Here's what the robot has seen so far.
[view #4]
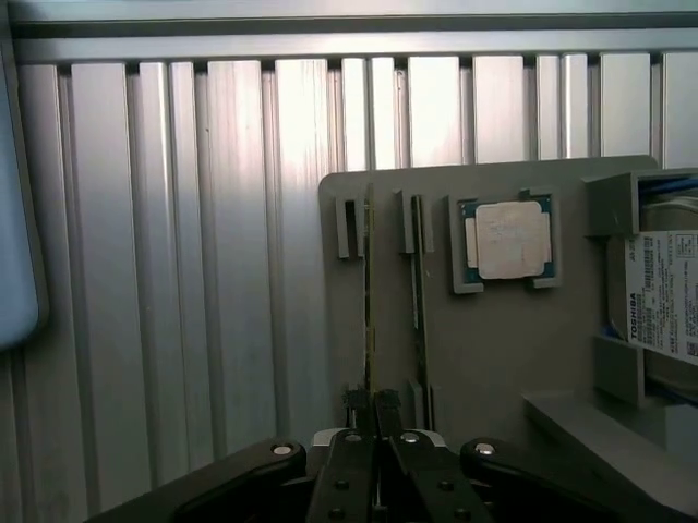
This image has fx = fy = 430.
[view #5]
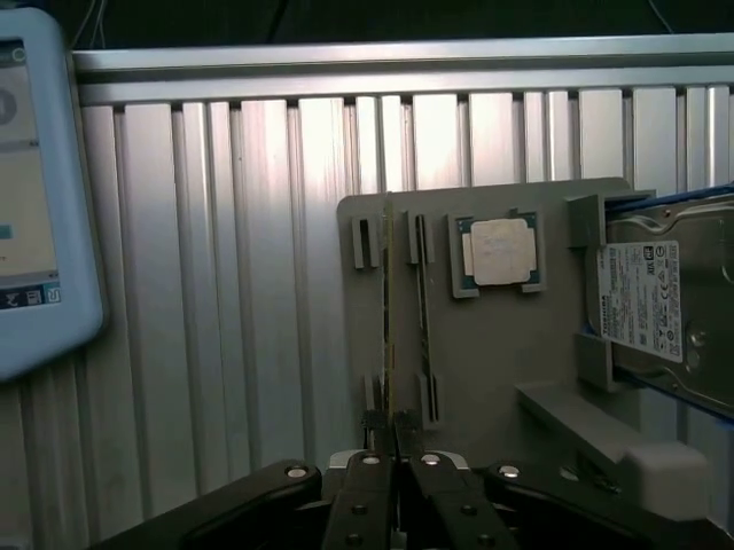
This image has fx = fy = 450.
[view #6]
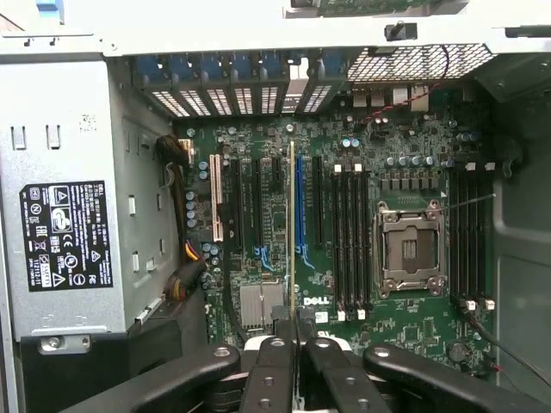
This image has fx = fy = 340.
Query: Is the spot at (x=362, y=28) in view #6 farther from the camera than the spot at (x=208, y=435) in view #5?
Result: No
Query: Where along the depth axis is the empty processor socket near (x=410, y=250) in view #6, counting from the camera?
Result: 356 mm
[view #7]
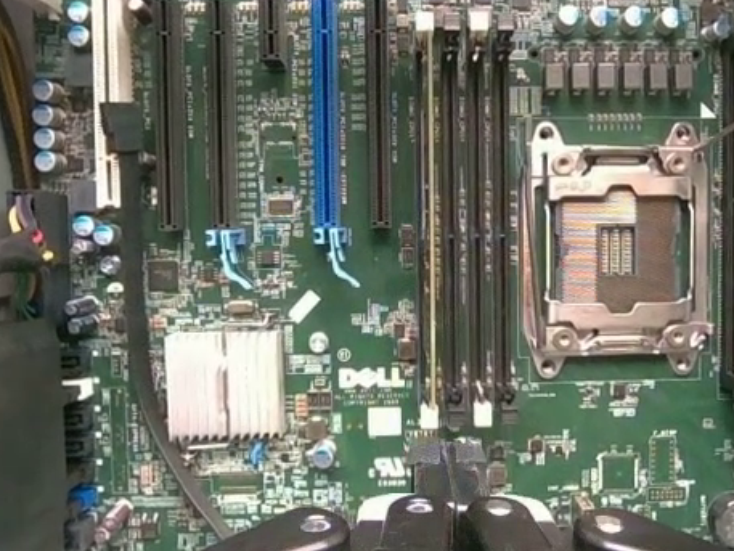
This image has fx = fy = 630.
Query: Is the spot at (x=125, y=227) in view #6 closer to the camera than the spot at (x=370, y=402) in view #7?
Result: Yes
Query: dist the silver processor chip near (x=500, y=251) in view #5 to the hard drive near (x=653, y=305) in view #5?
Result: 94 mm
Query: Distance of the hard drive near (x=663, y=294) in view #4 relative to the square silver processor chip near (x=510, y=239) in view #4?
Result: 77 mm
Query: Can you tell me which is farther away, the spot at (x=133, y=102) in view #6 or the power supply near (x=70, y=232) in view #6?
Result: The spot at (x=133, y=102) in view #6
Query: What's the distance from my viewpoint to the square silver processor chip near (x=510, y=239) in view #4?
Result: 242 mm
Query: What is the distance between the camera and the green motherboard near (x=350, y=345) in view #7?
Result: 259 mm
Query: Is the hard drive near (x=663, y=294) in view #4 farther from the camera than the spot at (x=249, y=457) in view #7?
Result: No
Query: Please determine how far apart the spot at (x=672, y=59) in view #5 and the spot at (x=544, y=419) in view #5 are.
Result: 272 mm
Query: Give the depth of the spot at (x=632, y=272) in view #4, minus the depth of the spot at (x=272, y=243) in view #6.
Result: -124 mm
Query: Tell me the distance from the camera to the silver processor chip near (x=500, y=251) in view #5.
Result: 300 mm
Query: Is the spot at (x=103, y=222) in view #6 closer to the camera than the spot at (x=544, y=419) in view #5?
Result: Yes
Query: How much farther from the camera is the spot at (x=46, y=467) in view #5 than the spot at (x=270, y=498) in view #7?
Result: 54 mm
